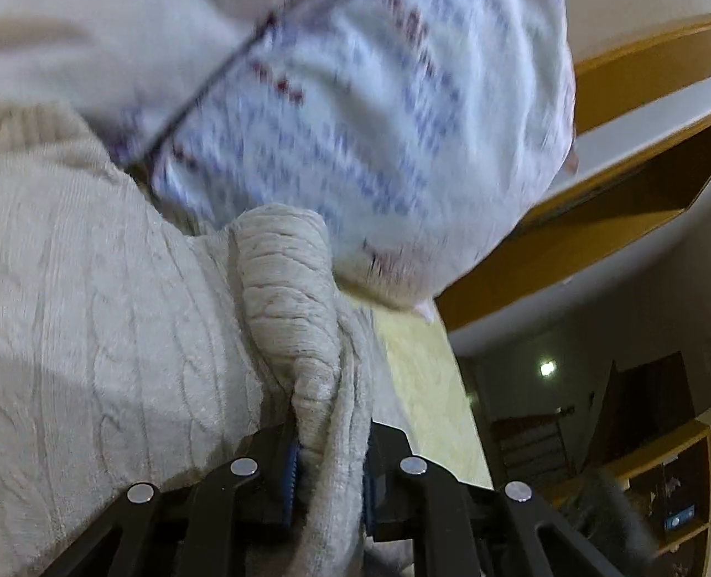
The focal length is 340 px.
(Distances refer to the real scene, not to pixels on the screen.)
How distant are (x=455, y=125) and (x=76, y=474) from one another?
26.9 centimetres

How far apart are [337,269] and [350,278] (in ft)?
0.101

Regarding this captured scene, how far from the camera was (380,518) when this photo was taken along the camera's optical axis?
0.066 meters

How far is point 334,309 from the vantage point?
0.122 metres

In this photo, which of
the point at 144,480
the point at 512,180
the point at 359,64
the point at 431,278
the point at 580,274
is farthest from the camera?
the point at 580,274

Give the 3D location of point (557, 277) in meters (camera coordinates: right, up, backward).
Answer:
(1.003, 0.071, -1.486)

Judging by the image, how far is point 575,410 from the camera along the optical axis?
3.026m

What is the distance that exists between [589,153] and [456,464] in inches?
24.52

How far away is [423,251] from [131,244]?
0.243 meters

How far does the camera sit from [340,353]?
4.38 inches

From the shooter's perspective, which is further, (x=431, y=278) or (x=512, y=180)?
(x=431, y=278)

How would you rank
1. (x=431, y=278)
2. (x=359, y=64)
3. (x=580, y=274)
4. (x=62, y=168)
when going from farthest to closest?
(x=580, y=274) > (x=431, y=278) > (x=359, y=64) > (x=62, y=168)

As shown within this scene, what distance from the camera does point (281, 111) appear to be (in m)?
0.162

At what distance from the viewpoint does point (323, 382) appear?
0.101 m

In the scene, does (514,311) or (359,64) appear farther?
(514,311)

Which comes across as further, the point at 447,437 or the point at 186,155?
the point at 447,437

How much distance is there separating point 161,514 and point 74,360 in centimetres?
5.3

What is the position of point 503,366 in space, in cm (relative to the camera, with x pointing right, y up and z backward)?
(166.5, -83.8, -349.1)

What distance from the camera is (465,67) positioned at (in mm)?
188

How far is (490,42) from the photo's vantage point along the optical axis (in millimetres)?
184

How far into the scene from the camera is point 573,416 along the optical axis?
3.016m

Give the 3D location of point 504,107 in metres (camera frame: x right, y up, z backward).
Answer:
(0.121, 0.147, -0.229)

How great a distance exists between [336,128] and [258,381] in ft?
0.473
